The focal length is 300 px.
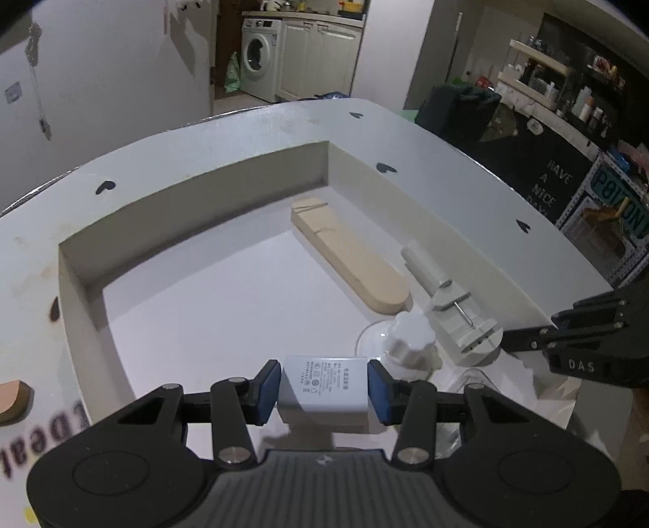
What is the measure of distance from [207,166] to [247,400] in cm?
30.3

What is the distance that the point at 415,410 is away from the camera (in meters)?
0.08

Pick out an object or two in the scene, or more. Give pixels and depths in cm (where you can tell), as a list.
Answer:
- white box [195, 195]: 22.5 cm
- clear disc [408, 339]
- wooden stick [349, 254]: 23.3 cm
- white power adapter [323, 386]: 13.3 cm

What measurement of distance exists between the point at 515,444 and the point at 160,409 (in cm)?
10.2

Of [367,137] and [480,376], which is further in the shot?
[367,137]

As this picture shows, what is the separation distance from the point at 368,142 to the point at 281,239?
252 millimetres

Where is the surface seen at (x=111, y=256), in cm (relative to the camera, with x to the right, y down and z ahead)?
(-17.0, -3.2, 19.7)

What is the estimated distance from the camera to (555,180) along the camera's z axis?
101.5 centimetres

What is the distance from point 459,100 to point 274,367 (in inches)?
22.87

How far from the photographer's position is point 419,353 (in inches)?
6.65

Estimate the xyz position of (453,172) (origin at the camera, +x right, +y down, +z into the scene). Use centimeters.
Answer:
(19.2, -18.5, 39.5)

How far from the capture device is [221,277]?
8.71 inches

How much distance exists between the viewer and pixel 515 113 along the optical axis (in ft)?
3.37

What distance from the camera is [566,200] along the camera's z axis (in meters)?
1.00

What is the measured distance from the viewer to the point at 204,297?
0.21 metres

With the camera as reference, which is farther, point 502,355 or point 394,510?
point 502,355

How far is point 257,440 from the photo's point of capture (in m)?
0.16

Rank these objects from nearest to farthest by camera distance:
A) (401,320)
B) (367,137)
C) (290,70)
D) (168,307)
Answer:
(401,320) → (168,307) → (367,137) → (290,70)
